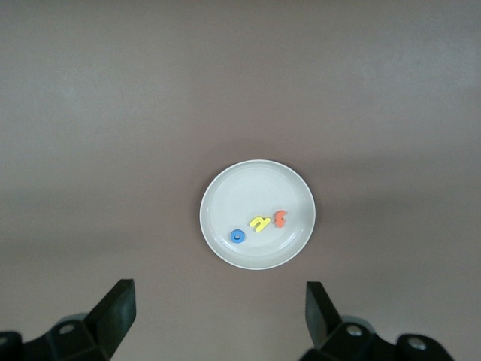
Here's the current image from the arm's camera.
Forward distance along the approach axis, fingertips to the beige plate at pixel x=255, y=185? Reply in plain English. Projected onto the approach axis, the distance from the fingertips to the beige plate at pixel x=255, y=185 comes to 34.7 cm.
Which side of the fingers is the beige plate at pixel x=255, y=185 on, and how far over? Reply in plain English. The TCP must translate sideways to align with the beige plate at pixel x=255, y=185, by 3.8 cm right.
